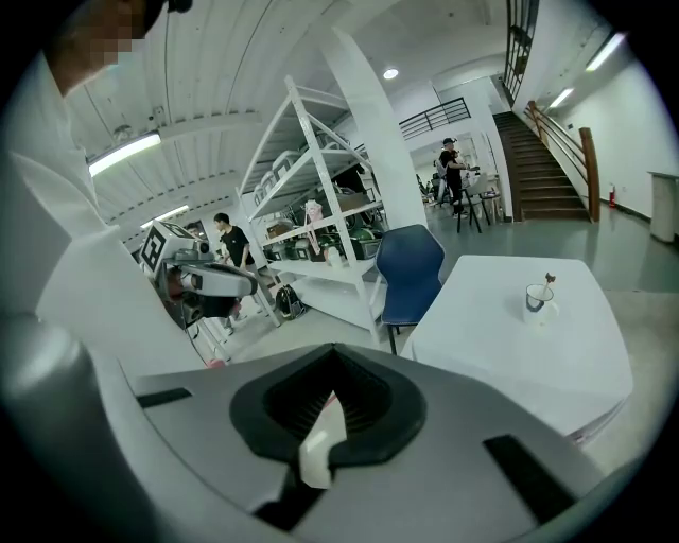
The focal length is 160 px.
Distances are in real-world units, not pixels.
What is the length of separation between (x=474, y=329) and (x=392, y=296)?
70.3 cm

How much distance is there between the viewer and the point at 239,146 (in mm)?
2239

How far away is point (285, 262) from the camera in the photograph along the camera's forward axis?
7.467 feet

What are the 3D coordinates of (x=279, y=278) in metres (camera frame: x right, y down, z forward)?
(-1.152, 0.176, 3.062)

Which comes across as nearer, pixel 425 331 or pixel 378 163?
pixel 425 331

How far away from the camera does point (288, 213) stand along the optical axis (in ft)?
8.058

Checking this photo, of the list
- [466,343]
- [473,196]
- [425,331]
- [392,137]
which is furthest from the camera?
[473,196]

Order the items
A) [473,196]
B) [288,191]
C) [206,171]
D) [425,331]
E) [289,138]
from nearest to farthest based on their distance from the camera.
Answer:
1. [425,331]
2. [289,138]
3. [288,191]
4. [473,196]
5. [206,171]

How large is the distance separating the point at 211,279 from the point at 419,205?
1356 mm

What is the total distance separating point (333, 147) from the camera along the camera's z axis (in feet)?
3.110

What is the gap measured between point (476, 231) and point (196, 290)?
2.829 m

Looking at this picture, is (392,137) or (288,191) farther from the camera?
(288,191)

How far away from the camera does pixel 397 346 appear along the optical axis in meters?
1.151

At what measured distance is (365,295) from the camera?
1115 mm

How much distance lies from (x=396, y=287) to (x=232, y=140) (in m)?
3.303

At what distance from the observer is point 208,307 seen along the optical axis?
0.587ft

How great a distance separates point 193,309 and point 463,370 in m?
0.549

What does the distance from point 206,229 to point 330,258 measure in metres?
5.196

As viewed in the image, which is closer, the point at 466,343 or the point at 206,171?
the point at 466,343

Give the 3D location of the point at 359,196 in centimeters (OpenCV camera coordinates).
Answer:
(15.2, -52.2, 108.8)

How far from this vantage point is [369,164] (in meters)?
1.094

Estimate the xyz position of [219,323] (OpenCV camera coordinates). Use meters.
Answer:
(-1.932, 0.888, 2.193)

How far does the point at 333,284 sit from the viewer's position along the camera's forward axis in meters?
2.112
